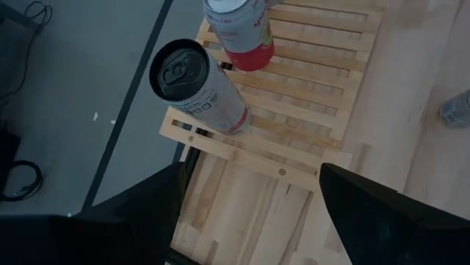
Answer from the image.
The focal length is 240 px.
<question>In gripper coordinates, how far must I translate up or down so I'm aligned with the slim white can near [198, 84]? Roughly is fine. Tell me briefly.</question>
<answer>Go 3 centimeters up.</answer>
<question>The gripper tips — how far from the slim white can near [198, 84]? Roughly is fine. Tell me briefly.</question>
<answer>It's 11 centimeters.</answer>
